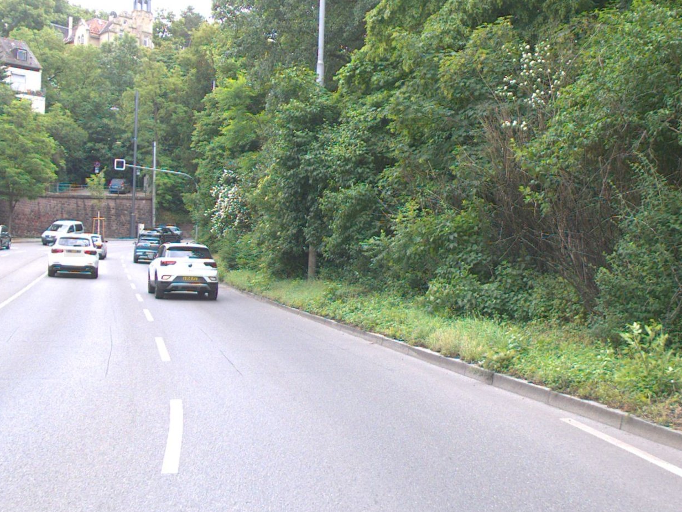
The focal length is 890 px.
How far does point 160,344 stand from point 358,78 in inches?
474

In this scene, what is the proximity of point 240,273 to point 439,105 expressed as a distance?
50.5 feet

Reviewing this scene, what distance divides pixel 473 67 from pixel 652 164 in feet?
16.3

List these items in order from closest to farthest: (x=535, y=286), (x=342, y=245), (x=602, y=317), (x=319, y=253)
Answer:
1. (x=602, y=317)
2. (x=535, y=286)
3. (x=342, y=245)
4. (x=319, y=253)

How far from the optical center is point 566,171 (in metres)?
12.7

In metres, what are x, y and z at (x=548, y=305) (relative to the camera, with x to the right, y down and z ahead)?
(3.29, 0.74, 14.04)

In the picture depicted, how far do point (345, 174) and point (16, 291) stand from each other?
36.5ft

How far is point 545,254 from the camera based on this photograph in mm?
14959

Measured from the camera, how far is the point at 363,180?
2185cm

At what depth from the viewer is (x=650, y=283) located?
1034cm

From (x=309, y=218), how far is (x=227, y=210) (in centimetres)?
1705

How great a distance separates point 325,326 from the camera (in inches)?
731

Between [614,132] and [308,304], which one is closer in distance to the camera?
[614,132]

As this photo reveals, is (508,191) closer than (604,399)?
No

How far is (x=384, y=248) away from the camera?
18.0 meters

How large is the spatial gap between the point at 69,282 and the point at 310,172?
12.0 metres

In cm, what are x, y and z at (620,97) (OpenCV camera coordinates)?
(400, -215, 1261)

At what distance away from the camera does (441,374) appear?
451 inches

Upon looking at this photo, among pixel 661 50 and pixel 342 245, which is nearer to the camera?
pixel 661 50

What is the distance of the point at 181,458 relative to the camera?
6879mm

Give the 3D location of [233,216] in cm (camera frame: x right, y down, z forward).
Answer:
(-503, -176, 4207)

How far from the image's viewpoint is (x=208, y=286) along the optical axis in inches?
988

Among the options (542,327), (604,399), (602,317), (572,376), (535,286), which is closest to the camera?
(604,399)
